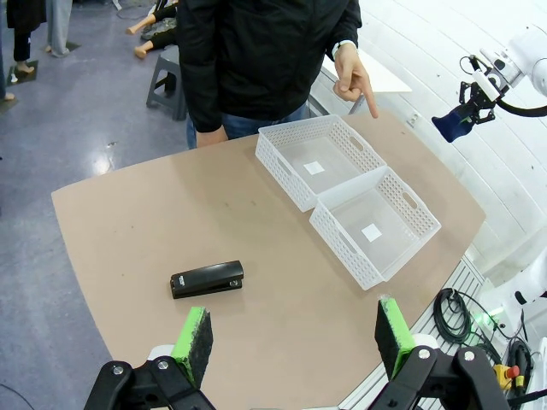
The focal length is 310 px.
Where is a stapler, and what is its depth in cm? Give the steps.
Location: (207, 278)
Edge pixels: (170, 286), (242, 273)
Size in the image = √((242 − 170)² + (286 − 273)²) = 73 px
Actual size ≈ 11.6 cm
Distance from the camera = focal length × actual size ÷ size in the image = 310 × 11.6 ÷ 73 = 49.3 cm
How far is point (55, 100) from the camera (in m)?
1.740
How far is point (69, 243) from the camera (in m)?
0.447
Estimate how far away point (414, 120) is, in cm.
193.8
